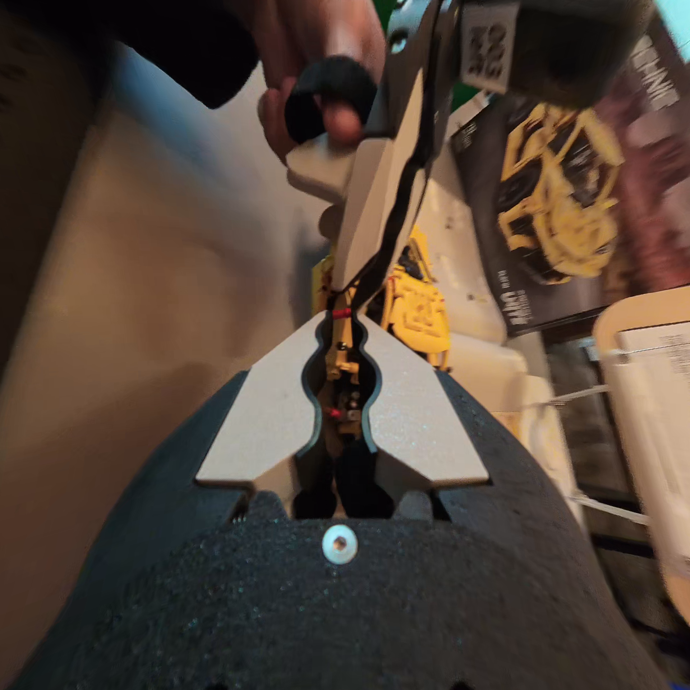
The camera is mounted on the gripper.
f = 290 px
Query: what's the real distance pixel (208, 184) to pixel (574, 224)
Measure in metres.
Result: about 0.460 m
Query: Range to pixel (140, 85)? Measure in metres.
Result: about 0.207 m
Query: When you look at this photo, can you tell me which of the two, pixel (85, 307) or pixel (489, 241), is positioned farther away from the camera that took it?
Result: pixel (489, 241)
